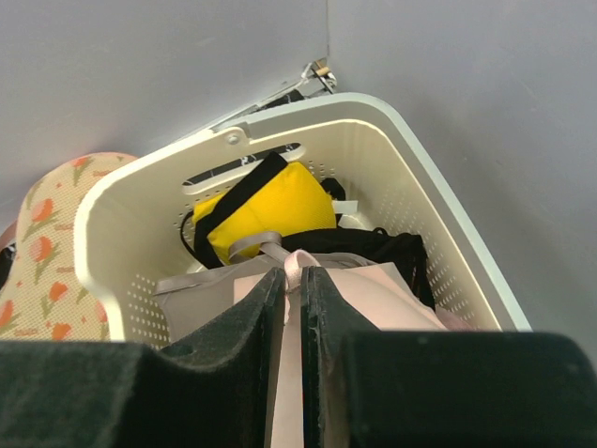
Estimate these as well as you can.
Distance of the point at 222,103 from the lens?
56.6 cm
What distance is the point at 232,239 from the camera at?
38.9 cm
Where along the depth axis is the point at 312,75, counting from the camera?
60.4 cm
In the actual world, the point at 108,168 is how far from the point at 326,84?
32.1 cm
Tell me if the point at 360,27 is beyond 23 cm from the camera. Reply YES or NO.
YES
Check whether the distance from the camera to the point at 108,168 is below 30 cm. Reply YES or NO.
NO
